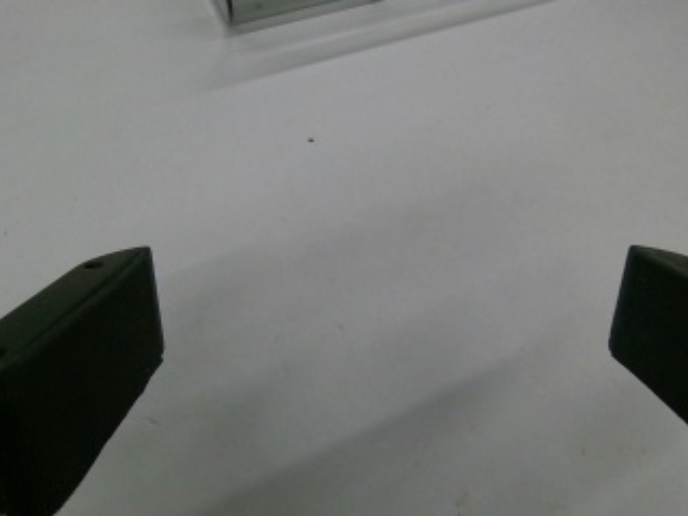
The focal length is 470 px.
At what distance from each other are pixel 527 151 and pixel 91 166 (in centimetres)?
14.3

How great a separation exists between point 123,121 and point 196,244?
54 mm

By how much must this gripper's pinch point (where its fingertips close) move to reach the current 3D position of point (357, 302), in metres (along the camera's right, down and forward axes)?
(-0.009, 0.010, 0.021)

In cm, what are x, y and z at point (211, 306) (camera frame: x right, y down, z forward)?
(-3.6, 1.3, 12.9)

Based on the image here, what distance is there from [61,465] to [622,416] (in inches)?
4.99

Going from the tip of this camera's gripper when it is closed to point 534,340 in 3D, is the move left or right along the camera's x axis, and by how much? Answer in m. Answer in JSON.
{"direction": "right", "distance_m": 0.041}

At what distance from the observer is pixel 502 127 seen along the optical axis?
16.3cm

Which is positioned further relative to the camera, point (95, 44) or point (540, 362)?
point (95, 44)

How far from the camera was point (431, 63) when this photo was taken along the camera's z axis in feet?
0.575

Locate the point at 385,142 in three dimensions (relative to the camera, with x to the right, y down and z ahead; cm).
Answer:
(1.4, -3.9, 15.7)

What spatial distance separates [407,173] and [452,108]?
3.4 cm

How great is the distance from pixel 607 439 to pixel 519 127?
104mm

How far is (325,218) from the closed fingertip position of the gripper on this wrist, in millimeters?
39

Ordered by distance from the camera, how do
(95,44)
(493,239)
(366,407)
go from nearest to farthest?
(366,407) < (493,239) < (95,44)

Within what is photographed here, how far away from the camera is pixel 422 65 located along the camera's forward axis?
0.574 feet

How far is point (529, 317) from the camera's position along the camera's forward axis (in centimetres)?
13.2

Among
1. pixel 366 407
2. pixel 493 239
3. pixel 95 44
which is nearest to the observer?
pixel 366 407

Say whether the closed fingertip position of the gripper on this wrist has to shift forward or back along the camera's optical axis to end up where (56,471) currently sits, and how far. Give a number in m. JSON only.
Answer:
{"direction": "back", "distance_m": 0.048}

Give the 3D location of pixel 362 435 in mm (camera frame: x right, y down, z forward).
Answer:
(5, 44, 116)

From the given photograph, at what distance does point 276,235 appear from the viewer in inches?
5.51

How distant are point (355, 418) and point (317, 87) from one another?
0.372ft

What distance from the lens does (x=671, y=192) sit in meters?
0.154

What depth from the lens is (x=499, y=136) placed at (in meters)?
0.161

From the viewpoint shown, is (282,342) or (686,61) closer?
(282,342)

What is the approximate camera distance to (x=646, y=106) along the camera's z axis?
0.171 metres

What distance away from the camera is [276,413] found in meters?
0.118

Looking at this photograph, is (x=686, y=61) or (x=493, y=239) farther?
(x=686, y=61)
